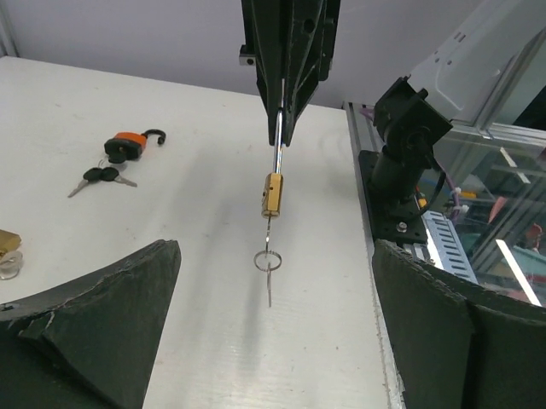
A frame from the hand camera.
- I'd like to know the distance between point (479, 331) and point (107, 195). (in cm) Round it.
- about 42 cm
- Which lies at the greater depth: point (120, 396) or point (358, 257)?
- point (358, 257)
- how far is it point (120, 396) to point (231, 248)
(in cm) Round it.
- about 27 cm
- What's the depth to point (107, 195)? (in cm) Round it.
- about 41 cm
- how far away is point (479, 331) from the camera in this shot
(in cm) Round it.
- about 7 cm
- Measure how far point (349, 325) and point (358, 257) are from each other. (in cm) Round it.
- about 9 cm
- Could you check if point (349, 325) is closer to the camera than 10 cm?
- no
